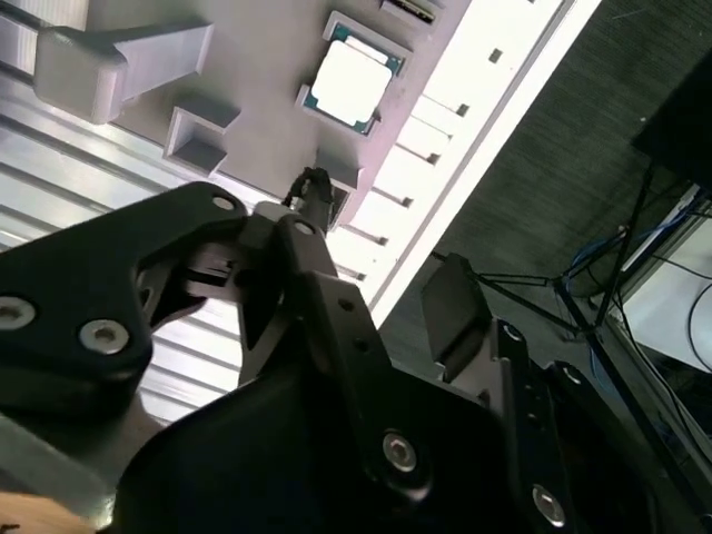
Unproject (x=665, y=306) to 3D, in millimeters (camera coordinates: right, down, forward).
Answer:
(889, 123, 1245)

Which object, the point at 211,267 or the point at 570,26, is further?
the point at 570,26

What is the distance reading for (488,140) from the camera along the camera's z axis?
32.1 centimetres

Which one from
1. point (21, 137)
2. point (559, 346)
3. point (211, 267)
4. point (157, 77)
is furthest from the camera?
point (559, 346)

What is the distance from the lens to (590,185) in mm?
1214

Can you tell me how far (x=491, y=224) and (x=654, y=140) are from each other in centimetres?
45.3

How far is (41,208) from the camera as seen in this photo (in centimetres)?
36.3

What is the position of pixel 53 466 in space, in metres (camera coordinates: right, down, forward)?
(-0.039, 0.026, 0.057)

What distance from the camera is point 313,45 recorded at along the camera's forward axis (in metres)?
0.287

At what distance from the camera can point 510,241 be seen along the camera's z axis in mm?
1321

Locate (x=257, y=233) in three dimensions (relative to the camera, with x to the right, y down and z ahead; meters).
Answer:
(-0.025, -0.008, 0.113)

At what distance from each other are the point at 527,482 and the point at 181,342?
0.418 metres

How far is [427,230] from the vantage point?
0.361 metres

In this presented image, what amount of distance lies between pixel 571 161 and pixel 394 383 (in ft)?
4.199

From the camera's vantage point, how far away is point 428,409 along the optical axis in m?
0.081

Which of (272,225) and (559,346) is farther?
(559,346)

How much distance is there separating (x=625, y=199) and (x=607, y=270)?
206 mm

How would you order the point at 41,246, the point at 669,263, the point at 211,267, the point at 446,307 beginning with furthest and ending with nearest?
the point at 669,263, the point at 446,307, the point at 211,267, the point at 41,246

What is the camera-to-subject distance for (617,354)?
3.127 ft

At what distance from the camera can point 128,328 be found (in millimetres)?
68

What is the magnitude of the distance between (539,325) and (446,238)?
0.471m

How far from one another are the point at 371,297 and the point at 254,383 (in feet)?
1.074

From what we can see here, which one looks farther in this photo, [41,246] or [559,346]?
[559,346]
